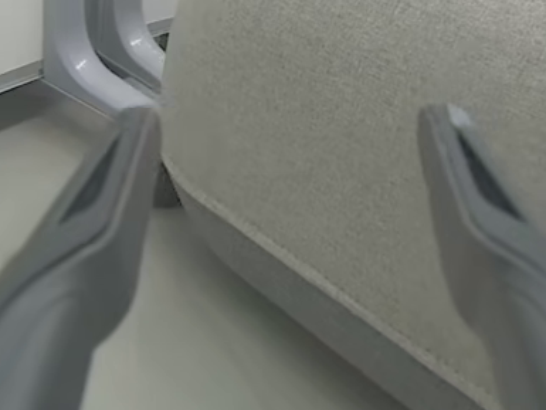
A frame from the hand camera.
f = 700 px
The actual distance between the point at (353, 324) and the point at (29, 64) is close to 0.410m.
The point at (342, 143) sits 0.388m from the camera.
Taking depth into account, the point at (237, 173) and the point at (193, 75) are 0.071m apart.
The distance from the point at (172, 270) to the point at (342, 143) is 0.260m.
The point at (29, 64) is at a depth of 0.661m.
